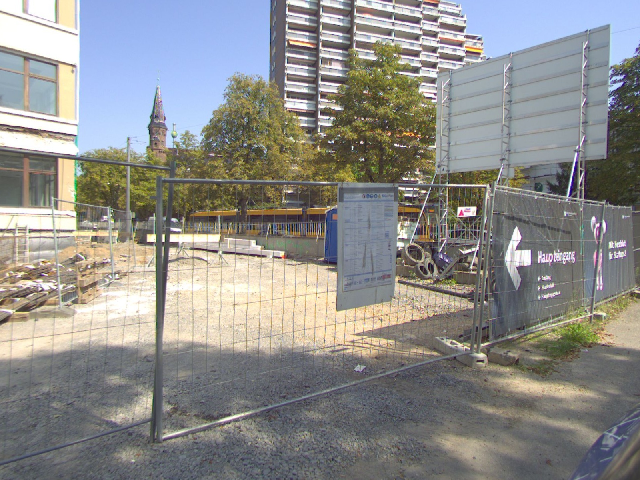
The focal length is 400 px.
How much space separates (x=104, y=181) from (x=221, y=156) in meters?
29.1

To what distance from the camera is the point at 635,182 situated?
102ft

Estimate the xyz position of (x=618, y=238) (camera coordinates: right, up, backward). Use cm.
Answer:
(617, 4, -860)

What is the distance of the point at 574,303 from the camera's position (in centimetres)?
666

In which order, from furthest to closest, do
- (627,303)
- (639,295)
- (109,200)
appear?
(109,200) > (639,295) > (627,303)

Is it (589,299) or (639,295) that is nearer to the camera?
(589,299)

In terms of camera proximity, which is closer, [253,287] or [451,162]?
[253,287]

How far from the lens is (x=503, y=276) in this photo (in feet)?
16.4

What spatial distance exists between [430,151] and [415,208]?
10.0 meters

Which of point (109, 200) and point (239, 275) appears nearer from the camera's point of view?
point (239, 275)

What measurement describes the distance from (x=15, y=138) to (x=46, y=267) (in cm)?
965

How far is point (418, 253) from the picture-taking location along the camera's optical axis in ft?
41.8

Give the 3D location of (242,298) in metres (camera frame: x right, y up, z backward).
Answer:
(-1.67, -1.21, -8.40)

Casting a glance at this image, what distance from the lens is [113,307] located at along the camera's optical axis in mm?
7273

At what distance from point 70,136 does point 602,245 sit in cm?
2091

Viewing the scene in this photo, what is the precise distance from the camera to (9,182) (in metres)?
26.1

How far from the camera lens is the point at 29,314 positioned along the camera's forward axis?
6175 millimetres

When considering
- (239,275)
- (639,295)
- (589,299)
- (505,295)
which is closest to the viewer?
(505,295)

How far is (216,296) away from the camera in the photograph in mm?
8594

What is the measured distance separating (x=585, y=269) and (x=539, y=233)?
6.14 ft

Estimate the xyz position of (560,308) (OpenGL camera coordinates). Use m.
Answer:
(3.68, -1.01, -6.34)

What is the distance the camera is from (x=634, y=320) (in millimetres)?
6969

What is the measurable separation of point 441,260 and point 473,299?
4206mm
